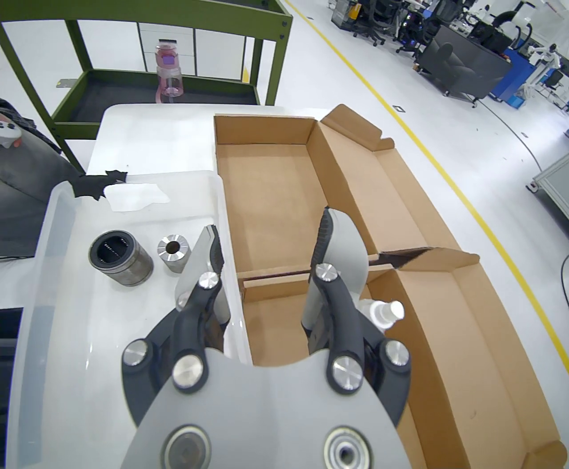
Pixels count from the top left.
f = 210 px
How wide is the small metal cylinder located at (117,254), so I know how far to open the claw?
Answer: about 0.049 meters
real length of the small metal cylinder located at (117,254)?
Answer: about 0.080 meters
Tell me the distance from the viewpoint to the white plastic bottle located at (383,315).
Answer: about 0.199 meters
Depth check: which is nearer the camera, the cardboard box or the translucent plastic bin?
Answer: the translucent plastic bin
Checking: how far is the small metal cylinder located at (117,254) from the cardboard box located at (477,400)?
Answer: about 0.522 meters
